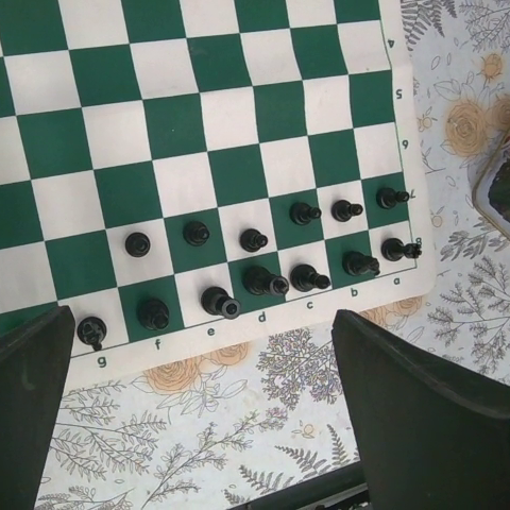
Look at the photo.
Q: Which way is the board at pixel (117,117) from the gripper, left or right? Answer in a sentence.
A: With respect to the fingers, the board is located on the left.
